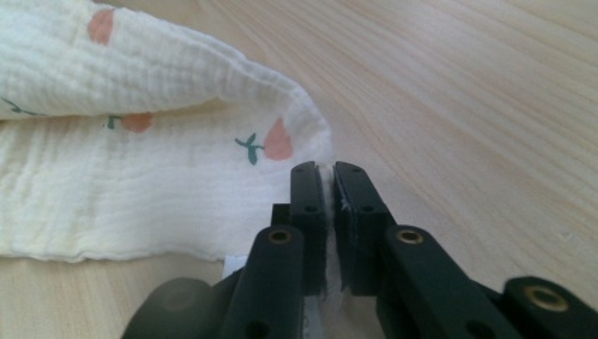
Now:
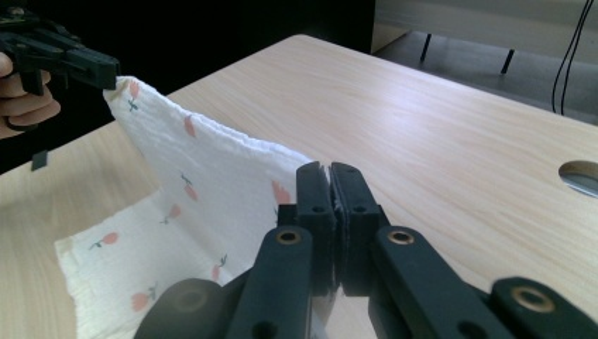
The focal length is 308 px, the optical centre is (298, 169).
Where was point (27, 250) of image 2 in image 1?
out of view
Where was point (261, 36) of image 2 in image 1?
out of view
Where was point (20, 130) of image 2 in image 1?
out of view
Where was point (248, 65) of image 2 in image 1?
out of view
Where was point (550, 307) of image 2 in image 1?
on the gripper
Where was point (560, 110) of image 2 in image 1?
out of view
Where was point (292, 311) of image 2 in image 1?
on the gripper
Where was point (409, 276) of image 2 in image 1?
on the gripper
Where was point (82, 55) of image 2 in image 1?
out of view
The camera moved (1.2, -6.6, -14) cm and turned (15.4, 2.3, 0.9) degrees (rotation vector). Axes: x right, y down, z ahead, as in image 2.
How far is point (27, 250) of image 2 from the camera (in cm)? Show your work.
In image 1: out of view, so can't triangulate
Estimated depth ~ 33.7 cm
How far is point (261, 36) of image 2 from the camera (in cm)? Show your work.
In image 1: out of view, so can't triangulate
Estimated depth ~ 122.7 cm
